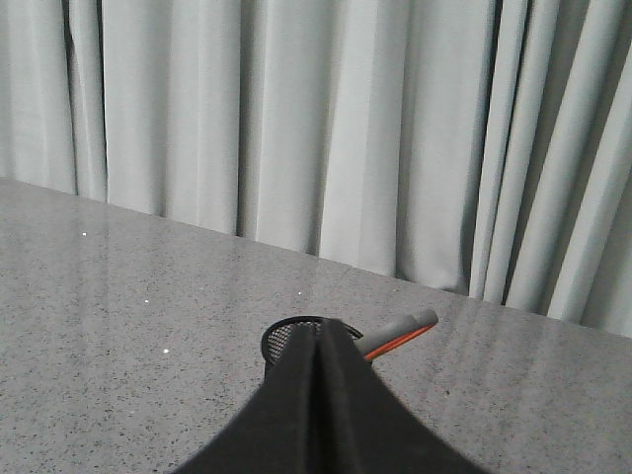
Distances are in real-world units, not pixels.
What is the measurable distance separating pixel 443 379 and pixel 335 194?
1.126ft

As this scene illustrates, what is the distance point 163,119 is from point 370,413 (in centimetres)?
86.6

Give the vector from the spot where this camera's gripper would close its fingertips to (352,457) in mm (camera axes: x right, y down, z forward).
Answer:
(3, -2, -54)

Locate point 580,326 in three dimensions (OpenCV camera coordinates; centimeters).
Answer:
(36.4, 14.0, 68.3)

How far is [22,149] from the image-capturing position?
98.4 cm

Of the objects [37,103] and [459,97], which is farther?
[37,103]

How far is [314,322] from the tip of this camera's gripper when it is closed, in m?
0.32

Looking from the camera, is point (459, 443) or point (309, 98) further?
point (309, 98)

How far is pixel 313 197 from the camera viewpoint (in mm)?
801

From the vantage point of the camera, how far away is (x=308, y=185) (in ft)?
2.60

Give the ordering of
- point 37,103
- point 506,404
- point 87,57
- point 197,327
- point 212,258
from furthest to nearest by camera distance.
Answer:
point 37,103, point 87,57, point 212,258, point 197,327, point 506,404

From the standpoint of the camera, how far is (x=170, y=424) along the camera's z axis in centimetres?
41.5

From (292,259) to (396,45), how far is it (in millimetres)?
355

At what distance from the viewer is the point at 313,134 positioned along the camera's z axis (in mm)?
772

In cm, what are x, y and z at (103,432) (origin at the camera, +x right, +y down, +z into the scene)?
(-17.7, 16.8, 39.8)

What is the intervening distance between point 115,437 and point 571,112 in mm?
652

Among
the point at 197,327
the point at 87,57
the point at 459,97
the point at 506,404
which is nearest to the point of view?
the point at 506,404

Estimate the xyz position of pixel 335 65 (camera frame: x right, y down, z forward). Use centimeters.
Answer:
(2.3, -24.3, 73.2)

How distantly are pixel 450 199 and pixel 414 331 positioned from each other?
1.408 ft

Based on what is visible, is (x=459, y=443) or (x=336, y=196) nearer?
(x=459, y=443)

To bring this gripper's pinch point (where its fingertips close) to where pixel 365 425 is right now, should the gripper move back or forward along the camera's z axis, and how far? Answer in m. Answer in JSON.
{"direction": "back", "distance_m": 0.046}

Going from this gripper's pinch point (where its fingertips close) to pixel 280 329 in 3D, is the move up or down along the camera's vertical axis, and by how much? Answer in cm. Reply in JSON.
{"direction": "down", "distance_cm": 5.5}

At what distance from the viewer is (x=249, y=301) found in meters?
0.63

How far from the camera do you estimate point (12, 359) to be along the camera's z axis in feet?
1.53

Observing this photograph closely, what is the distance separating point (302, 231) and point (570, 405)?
455mm

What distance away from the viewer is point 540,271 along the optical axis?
0.73 meters

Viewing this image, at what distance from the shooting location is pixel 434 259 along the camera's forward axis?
777 mm
